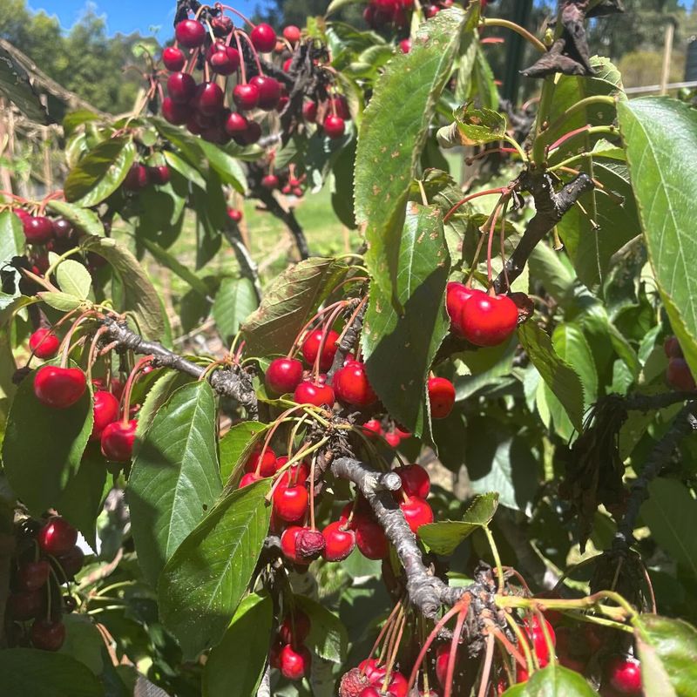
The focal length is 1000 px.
Prompt: Could you estimate how far the point at 422,268 is from the camera? Round it. Use a full sentence.
Response: The point at 422,268 sits 39 cm from the camera.

Prompt: How far apart, point to point, are the cluster of cherries located at 42,584 and the green leaf located at 402,137? Round it. Use a full sentence.
Response: The distance from the cluster of cherries located at 42,584 to the green leaf located at 402,137 is 30 cm.

Prompt: Tell me which of the cherry located at 489,319 and the cluster of cherries located at 42,584 is more distant from the lens. Use a full sentence.
Response: Of the cherry located at 489,319 and the cluster of cherries located at 42,584, the more remote from the camera is the cluster of cherries.

Prompt: How far is the green leaf located at 402,137 from me, looking through this camera? Round it. Use a full sentence.
Response: The depth of the green leaf located at 402,137 is 33 cm.

Prompt: Work out which of the point at 381,479 and the point at 390,245 is closer to the camera. Use a full sentence.
Response: Looking at the point at 381,479 and the point at 390,245, the camera sits closer to the point at 390,245.

Prompt: Where along the depth axis is the point at 621,182, counting from the camera? Round it. Use a full sentence.
Response: Looking through the camera, the point at 621,182 is about 45 cm away.

Prompt: How far are the point at 621,182 and the cherry located at 489,319 from each other? Round it. Use a full sentence.
Response: Measured point to point, the point at 621,182 and the cherry located at 489,319 are 11 cm apart.

